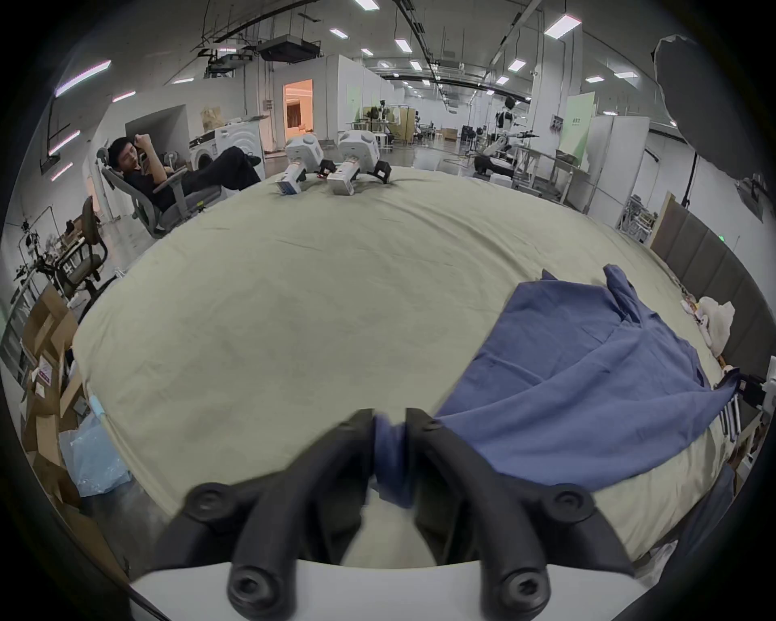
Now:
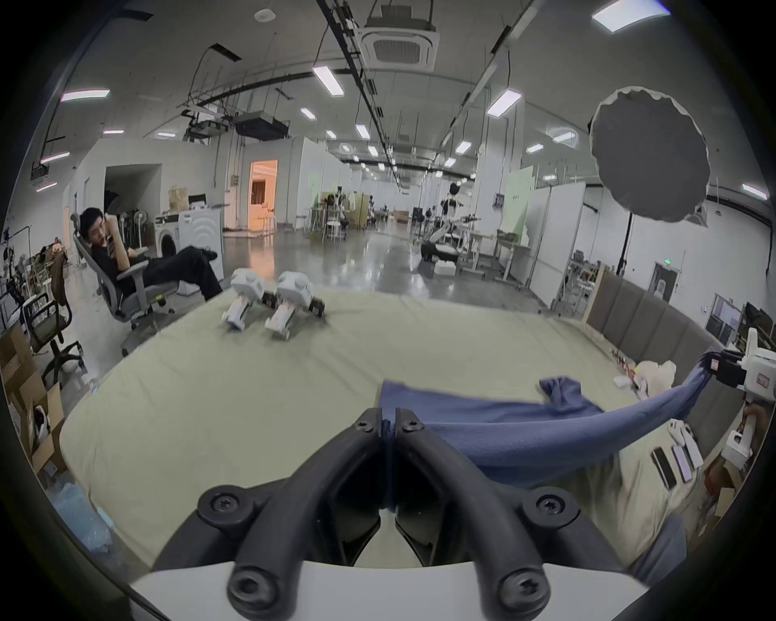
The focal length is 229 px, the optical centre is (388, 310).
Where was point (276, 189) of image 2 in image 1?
[313, 108]
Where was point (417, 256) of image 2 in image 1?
[469, 168]
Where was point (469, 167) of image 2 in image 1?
[522, 89]
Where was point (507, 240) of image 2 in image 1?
[566, 162]
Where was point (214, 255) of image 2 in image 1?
[256, 160]
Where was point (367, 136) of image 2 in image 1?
[409, 50]
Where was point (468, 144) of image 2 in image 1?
[522, 63]
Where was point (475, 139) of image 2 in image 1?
[529, 59]
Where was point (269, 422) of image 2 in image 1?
[336, 249]
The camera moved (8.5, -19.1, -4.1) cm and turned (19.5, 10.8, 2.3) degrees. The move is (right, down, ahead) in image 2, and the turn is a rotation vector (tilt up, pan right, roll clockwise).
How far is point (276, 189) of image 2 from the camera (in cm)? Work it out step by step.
Match in image 1: (313, 108)
Lens distortion: too large to triangulate
Depth ≈ 566.9 cm
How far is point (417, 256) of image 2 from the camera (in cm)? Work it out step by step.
Match in image 1: (469, 168)
Lens distortion: too large to triangulate
Depth ≈ 457.6 cm
